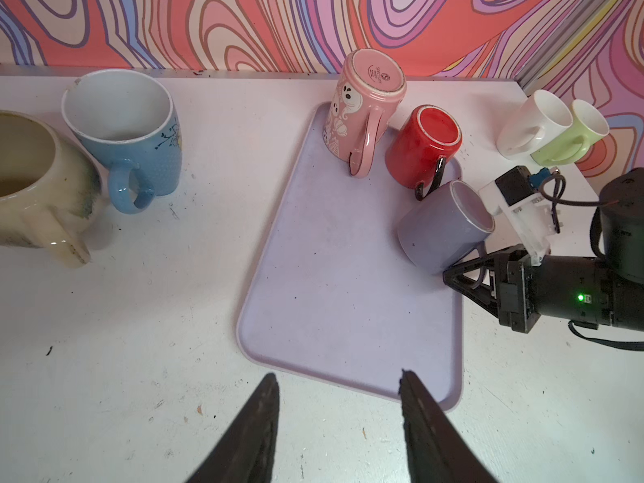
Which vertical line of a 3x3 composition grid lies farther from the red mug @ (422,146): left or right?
left
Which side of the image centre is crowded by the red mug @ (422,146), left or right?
right
